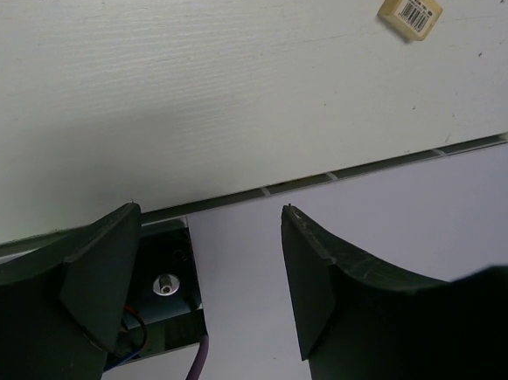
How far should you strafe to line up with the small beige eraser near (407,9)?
Right 11.6 cm.
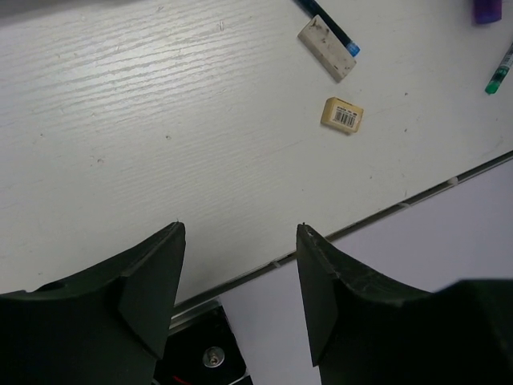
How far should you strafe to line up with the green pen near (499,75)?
Right 26.5 cm.
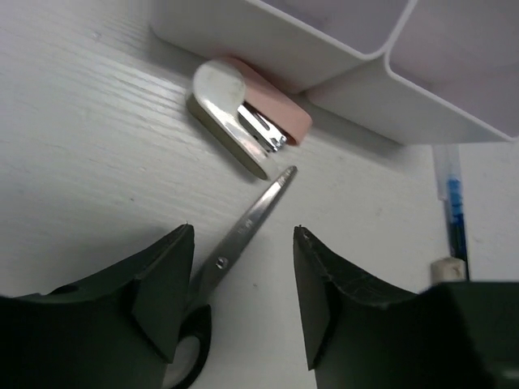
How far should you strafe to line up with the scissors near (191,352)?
Left 3.0 cm.
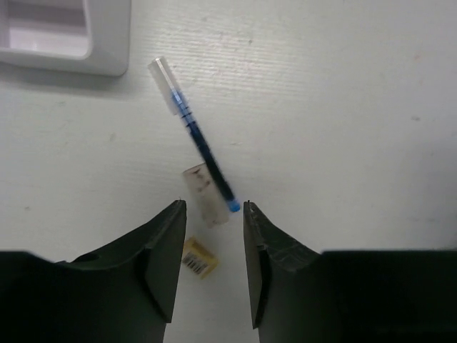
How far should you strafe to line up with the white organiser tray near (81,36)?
Left 10.6 cm.
